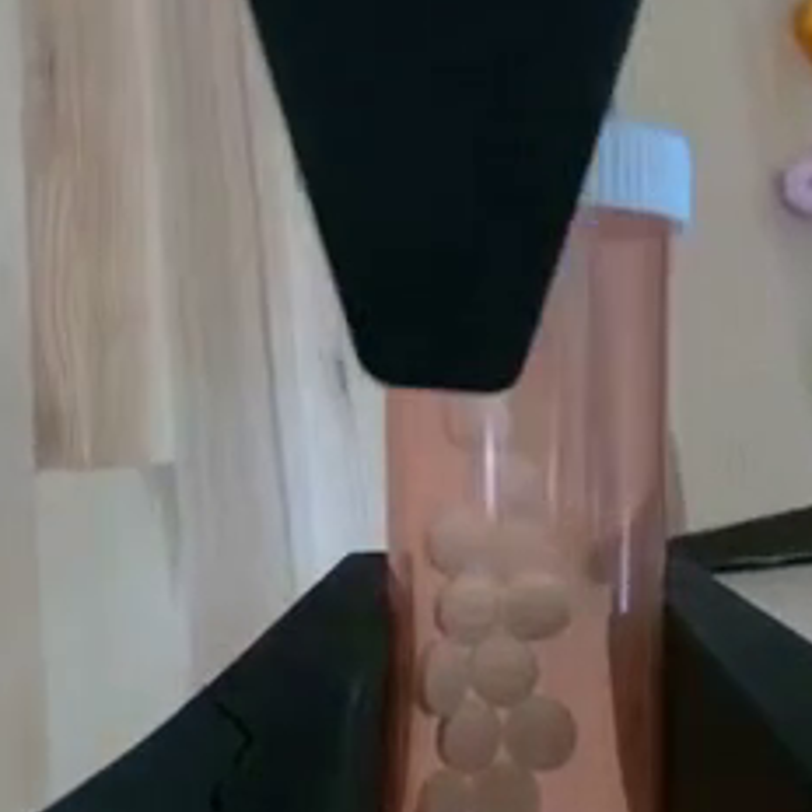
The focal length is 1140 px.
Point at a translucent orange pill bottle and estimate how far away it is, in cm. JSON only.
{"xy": [526, 467], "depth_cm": 8.8}
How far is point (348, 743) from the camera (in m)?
0.071
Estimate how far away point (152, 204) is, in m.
0.387
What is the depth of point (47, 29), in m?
0.391
